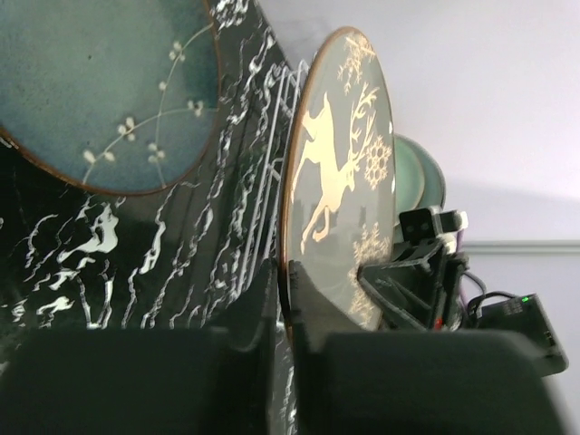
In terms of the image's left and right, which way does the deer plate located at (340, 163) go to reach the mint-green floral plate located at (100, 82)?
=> left
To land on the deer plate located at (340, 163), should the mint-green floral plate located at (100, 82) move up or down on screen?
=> down
